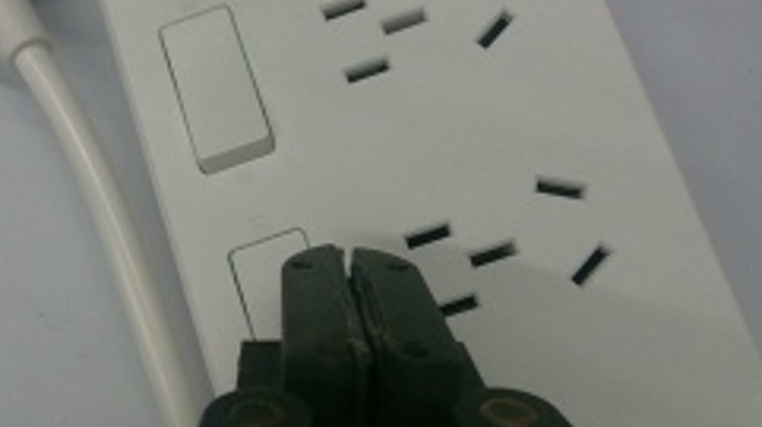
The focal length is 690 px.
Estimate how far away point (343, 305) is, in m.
0.084
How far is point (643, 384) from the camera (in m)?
0.108
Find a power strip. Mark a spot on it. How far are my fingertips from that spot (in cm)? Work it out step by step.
Where the fingertips would meet: pixel (337, 305), depth ≈ 11.2 cm
Power strip: pixel (390, 102), depth ≈ 11.9 cm
Ahead = object depth - fingertip depth = 11.9 - 11.2 = 0.7 cm
Right of the fingertips ≈ 1.0 cm
Down from the fingertips ≈ -3.5 cm
Total distance = √(ahead² + right² + down²) = √(0.7² + 1.0² + (-3.5)²) = 3.7 cm
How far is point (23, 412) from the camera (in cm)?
14.4
